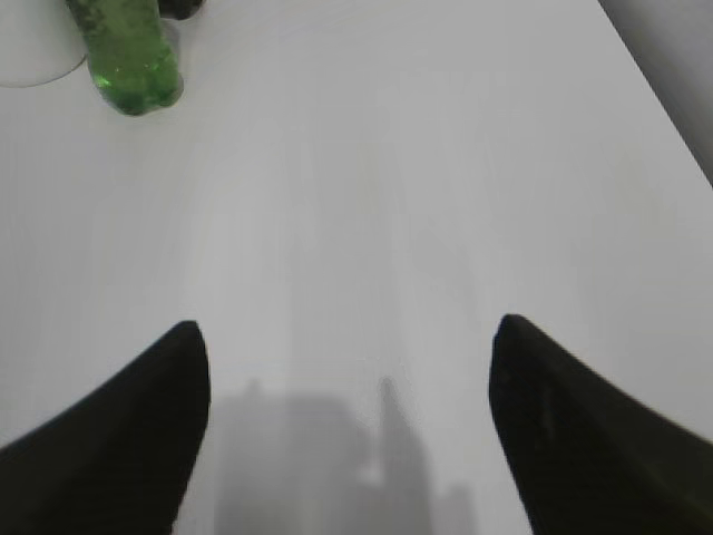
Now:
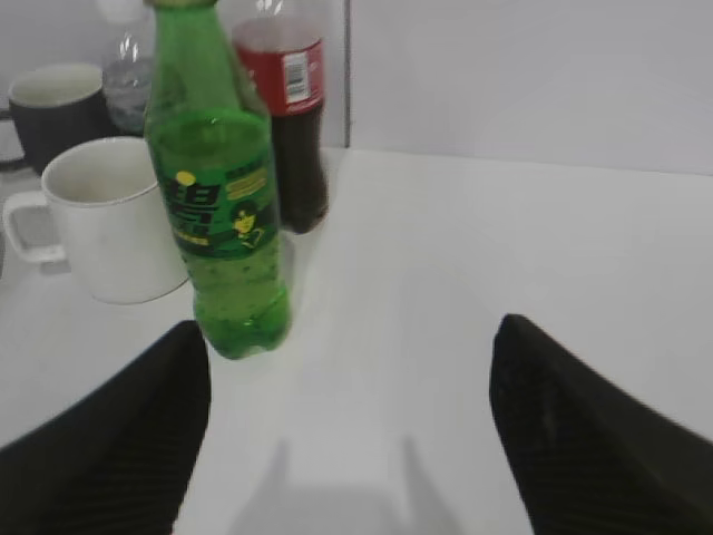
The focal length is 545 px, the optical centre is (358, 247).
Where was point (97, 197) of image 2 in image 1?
out of view
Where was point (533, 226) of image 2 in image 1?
[390, 0]
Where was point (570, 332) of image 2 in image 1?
[418, 73]
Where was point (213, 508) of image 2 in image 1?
[140, 213]
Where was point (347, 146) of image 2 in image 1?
out of view
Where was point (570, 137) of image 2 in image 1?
out of view
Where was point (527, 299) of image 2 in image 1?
[384, 54]
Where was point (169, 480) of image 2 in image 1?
on the gripper
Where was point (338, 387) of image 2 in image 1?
[231, 129]
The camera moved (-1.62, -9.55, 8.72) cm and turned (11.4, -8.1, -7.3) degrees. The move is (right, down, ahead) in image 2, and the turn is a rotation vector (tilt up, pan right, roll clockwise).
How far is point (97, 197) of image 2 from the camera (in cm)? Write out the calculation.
In image 1: out of view, so can't triangulate
Depth ≈ 39.3 cm
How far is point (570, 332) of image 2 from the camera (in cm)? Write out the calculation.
In image 1: (418, 73)
Lens distortion: small
With the camera's turn undone = (418, 73) rotated by (-11.4, 8.1, 7.3) degrees = (508, 197)
Parallax in y = 197 - 332 = -135 px
Pixels from centre = 197 - 247 = -50 px
Depth = (focal length · move down - pixels from centre · move ahead) / parallax = (545 · (-9.55) - (-50) · 8.72) / (-135) = (-5204.75 - (-436)) / (-135) = -4768.75 / (-135) = 35.3 cm
